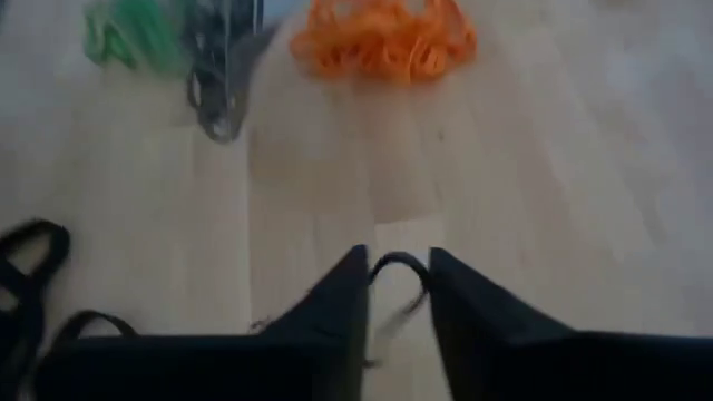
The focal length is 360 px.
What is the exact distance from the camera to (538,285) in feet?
0.726

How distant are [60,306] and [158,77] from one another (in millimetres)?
192

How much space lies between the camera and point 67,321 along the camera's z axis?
0.744 ft

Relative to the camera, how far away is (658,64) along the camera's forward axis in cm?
28.0

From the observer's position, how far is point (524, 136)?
10.33 inches

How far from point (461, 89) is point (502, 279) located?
0.148m

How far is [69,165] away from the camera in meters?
0.278

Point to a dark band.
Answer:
(398, 256)

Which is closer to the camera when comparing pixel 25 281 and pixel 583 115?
pixel 25 281

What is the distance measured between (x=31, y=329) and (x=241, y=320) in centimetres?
12.6

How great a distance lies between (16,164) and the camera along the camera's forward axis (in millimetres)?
282

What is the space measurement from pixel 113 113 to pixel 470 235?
0.980 ft

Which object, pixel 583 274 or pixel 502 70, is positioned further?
pixel 502 70

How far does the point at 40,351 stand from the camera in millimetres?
221

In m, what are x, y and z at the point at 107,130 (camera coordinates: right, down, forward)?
(-0.204, -0.057, 0.289)

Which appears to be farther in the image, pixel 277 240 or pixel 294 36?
pixel 294 36

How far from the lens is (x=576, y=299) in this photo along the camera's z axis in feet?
0.711

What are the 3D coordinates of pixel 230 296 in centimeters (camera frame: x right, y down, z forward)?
(-8.3, 6.1, 23.1)
